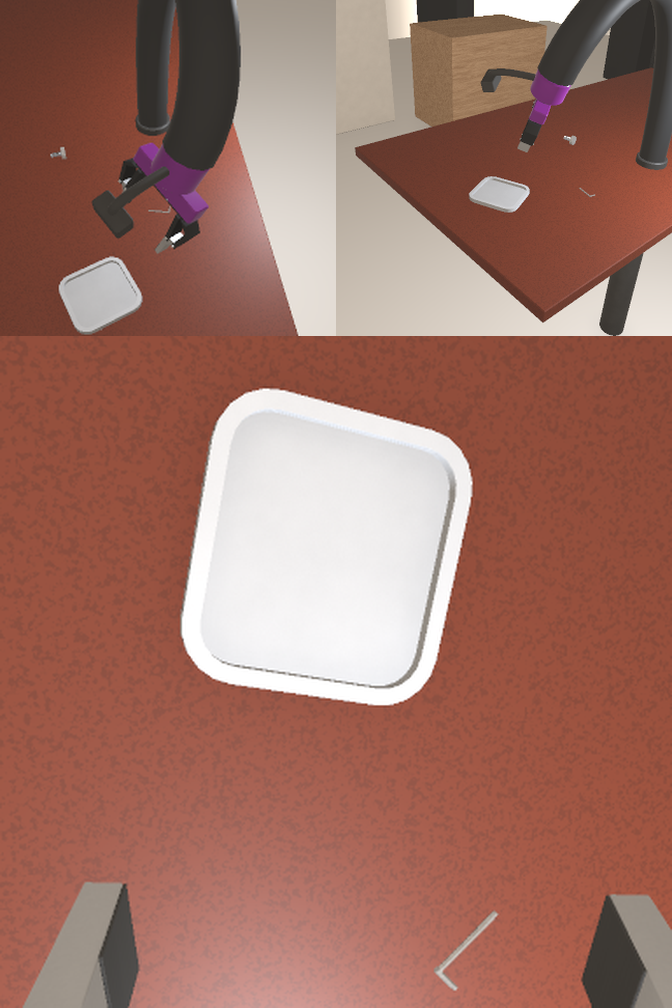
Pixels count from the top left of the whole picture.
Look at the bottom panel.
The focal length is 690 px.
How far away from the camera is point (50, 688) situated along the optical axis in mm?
296

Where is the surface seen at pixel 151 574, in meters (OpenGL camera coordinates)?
(-0.081, 0.043, -0.301)

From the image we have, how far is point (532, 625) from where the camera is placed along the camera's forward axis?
0.361m

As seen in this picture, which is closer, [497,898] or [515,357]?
[515,357]

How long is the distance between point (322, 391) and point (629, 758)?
0.256 meters

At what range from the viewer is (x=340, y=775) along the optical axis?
0.344 m

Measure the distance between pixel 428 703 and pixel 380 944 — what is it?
0.132m

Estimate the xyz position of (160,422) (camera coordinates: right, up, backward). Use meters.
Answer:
(-0.075, 0.106, -0.291)

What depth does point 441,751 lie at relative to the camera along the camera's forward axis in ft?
1.176

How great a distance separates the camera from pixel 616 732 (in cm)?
38.8

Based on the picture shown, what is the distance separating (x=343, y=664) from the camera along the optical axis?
33.1 centimetres

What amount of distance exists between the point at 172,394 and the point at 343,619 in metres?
0.125

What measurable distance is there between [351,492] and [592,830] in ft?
0.760

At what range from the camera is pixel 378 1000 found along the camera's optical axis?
1.224 ft

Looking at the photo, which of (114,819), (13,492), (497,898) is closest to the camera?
(13,492)

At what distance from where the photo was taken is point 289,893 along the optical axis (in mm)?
347

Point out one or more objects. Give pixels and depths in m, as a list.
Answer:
- tray (322,550): 0.319 m
- hex key (459,949): 0.380 m

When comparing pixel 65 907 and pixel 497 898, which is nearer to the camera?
pixel 65 907
